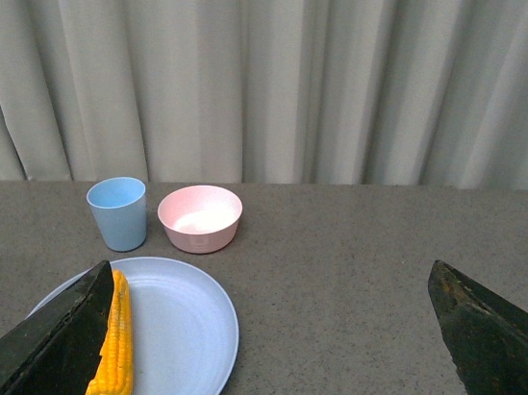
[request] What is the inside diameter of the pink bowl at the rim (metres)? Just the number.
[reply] 0.113
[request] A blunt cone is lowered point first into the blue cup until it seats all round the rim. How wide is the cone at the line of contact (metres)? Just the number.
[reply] 0.070
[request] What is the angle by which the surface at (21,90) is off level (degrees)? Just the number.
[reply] 84
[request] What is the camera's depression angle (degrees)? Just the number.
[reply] 32
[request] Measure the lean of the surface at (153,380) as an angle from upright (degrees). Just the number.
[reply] 89
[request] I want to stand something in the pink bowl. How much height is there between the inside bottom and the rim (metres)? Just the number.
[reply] 0.043
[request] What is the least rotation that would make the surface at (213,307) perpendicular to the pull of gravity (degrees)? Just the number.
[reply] 35
